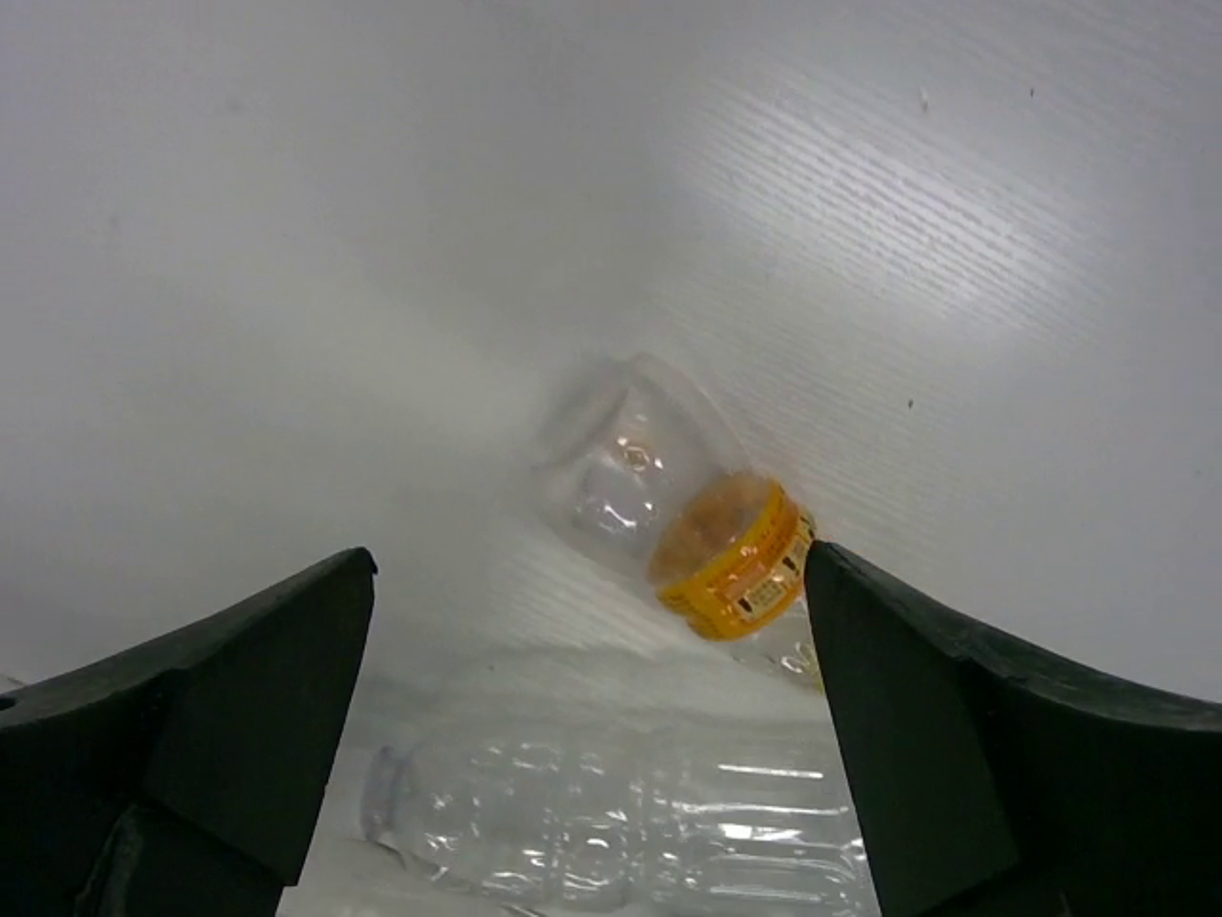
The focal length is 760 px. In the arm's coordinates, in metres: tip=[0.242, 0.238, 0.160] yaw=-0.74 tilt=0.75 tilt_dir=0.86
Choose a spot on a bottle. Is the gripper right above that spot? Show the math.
Bottle: pixel (646, 482)
Going straight down, the gripper lands at: (611, 474)
Gap right in the picture ≈ 0.013 m
Gap up in the picture ≈ -0.003 m
Picture right, in the arm's axes = (cos(yaw), sin(yaw)) = (cos(-0.74), sin(-0.74)) = (0.738, -0.674)
Picture up, in the arm's axes = (-sin(yaw), cos(yaw)) = (0.674, 0.738)
Move = gap right × picture right + gap up × picture up = 0.013 × (0.738, -0.674) + (-0.003) × (0.674, 0.738) = (0.008, -0.011) m
Goal = tip + move = (0.242, 0.238) + (0.008, -0.011) = (0.250, 0.227) m
Distance to move = √(0.008² + (-0.011)²) = 0.014 m
Lined up (within 0.02 m)? 0.014 < 0.02, so yes
